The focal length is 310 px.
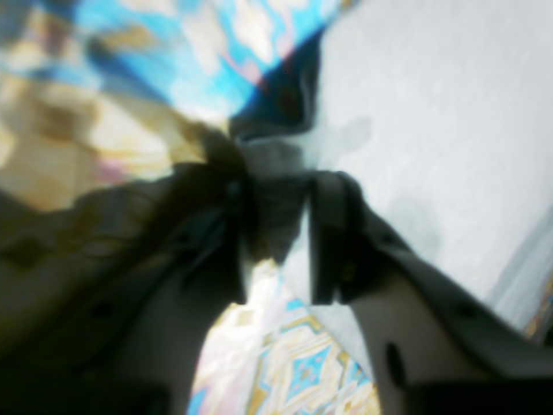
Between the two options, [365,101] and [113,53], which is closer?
[113,53]

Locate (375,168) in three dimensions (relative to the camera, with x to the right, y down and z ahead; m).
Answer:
(0.048, -0.019, 0.149)

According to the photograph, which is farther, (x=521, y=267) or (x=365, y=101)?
(x=521, y=267)

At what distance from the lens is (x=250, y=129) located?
0.102m

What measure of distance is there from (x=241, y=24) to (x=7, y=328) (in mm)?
104

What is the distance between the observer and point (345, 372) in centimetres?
19.3

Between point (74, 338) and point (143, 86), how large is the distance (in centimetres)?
6.3

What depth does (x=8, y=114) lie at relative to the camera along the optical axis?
0.072 meters

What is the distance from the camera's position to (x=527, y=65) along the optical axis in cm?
24.0

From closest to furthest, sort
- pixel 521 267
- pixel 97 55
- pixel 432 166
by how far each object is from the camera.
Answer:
pixel 97 55, pixel 432 166, pixel 521 267

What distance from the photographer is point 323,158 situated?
125 millimetres

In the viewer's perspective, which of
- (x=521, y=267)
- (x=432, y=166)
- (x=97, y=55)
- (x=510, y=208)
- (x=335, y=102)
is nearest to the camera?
(x=97, y=55)

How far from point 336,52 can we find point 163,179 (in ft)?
0.245

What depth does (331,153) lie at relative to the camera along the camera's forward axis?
12.7cm

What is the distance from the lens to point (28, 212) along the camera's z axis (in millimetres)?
81

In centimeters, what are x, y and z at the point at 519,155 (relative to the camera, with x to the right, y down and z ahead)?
(24.1, -5.2, 29.5)

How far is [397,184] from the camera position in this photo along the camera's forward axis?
0.165 m

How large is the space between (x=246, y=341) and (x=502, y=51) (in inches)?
9.64

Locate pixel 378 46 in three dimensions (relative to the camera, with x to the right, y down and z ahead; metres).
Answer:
(0.042, -0.065, 0.125)

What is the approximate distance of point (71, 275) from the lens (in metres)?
0.086

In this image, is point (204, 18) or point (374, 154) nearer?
point (204, 18)

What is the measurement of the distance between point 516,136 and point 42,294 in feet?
1.144

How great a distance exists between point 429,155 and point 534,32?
0.517 feet
